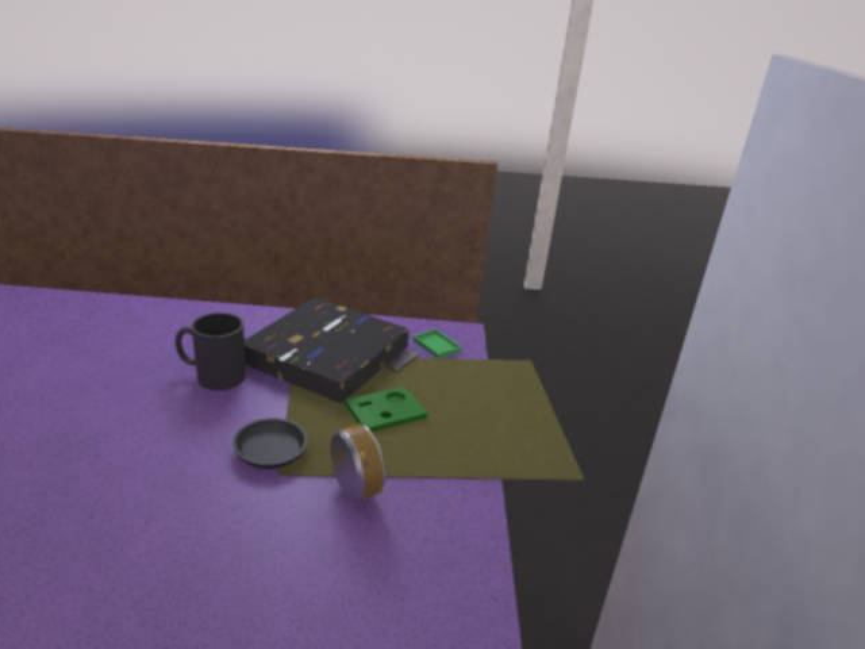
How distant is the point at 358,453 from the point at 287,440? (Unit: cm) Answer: 16.5
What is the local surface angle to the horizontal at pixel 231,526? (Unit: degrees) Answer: 0
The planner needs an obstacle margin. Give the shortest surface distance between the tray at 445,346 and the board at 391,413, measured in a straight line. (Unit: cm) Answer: 11.6
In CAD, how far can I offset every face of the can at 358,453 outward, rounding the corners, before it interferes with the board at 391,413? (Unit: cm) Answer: 7.3
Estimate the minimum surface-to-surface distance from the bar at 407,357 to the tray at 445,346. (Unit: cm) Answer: 2.2
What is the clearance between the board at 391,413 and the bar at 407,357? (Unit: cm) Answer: 5.0
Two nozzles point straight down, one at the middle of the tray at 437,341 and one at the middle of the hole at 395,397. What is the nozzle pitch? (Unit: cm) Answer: 18.7
